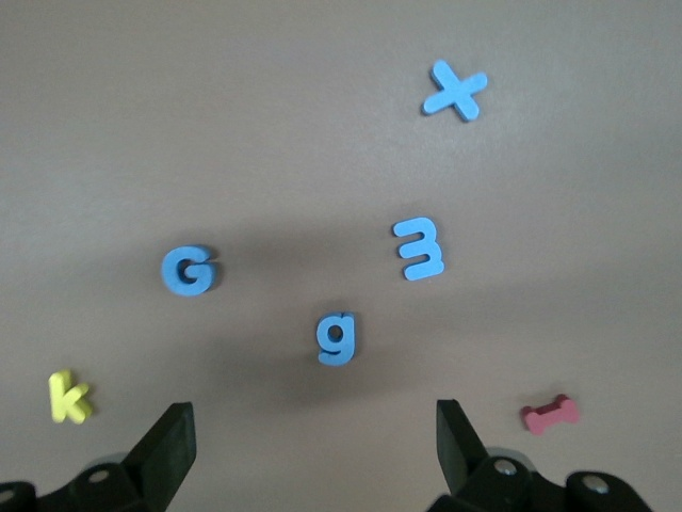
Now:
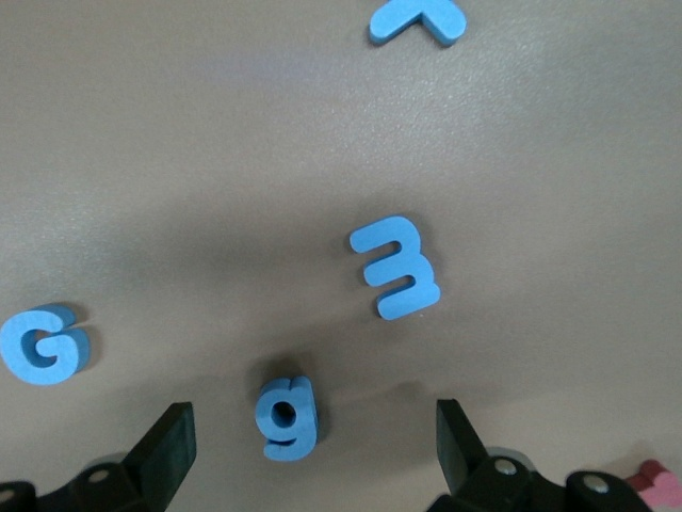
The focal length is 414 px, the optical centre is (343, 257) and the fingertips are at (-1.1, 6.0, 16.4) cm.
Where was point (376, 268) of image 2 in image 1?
[407, 247]
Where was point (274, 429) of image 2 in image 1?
[327, 342]
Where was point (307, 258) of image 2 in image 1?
[365, 236]
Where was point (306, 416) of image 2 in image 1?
[350, 336]
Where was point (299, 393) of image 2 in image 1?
[347, 321]
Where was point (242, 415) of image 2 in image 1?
[305, 334]
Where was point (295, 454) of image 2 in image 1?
[338, 362]
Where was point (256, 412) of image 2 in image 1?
[317, 330]
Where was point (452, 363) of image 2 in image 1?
[446, 314]
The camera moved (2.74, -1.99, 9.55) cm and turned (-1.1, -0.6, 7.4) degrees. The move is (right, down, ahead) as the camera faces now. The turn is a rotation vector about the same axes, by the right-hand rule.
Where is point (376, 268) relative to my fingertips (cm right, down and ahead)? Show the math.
Match in image 1: (407, 247)
Lens distortion: small
Corrected for the turn = (407, 247) rotated by (1.1, 0.6, -7.4) degrees = (409, 231)
Parallax in y = 231 - 268 = -37 px
Pixels from centre = 231 - 257 = -26 px
Depth = (focal length × move down - pixels from centre × move ahead) / parallax = (414 × (-1.99) - (-26) × 9.55) / (-37) = (-823.86 - (-248.3)) / (-37) = -575.56 / (-37) = 15.6 cm
Right of the camera = (x - centre x) × depth / focal length = (376 - 343) × 15.6 / 414 = 1.2 cm
Down from the camera = (y - centre y) × depth / focal length = (268 - 257) × 15.6 / 414 = 0.4 cm
From the fingertips = (right, down, depth) - fingertips = (1.2, 0.4, 15.6) - (-1.1, 6.0, 16.4) = (2.3, -5.6, -0.8) cm
Between the fingers? no
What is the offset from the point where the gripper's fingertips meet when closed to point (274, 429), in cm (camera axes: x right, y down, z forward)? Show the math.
Match in image 1: (327, 342)
Lens distortion: small
Corrected for the turn = (327, 342) rotated by (1.1, 0.6, -7.4) degrees = (342, 335)
Parallax in y = 335 - 429 = -94 px
Pixels from centre = 335 - 257 = 78 px
Depth = (focal length × move down - pixels from centre × move ahead) / parallax = (414 × (-1.99) - 78 × 9.55) / (-94) = (-823.86 - 744.9) / (-94) = -1568.76 / (-94) = 16.7 cm
Right of the camera = (x - centre x) × depth / focal length = (274 - 343) × 16.7 / 414 = -2.8 cm
Down from the camera = (y - centre y) × depth / focal length = (429 - 257) × 16.7 / 414 = 6.9 cm
From the fingertips = (right, down, depth) - fingertips = (-2.8, 6.9, 16.7) - (-1.1, 6.0, 16.4) = (-1.7, 0.9, 0.3) cm
Between the fingers? maybe
